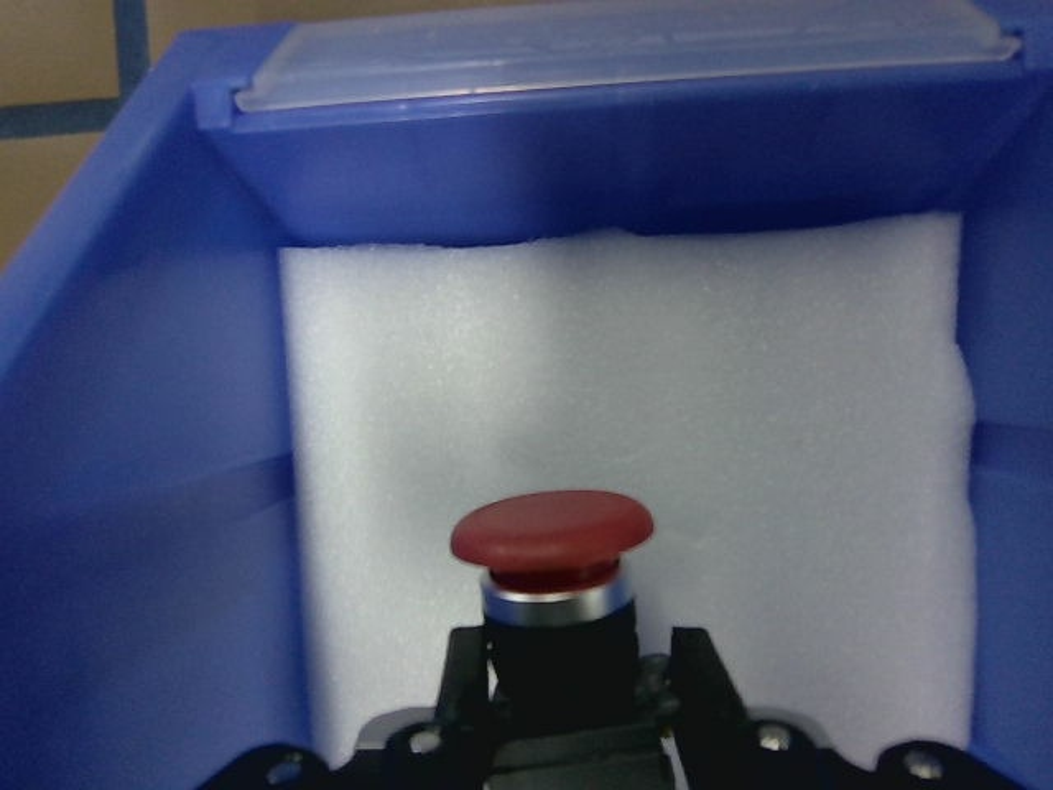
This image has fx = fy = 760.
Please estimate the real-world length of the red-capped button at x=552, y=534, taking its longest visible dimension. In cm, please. around 3.9 centimetres
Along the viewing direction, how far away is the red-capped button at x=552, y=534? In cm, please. around 15.0 centimetres
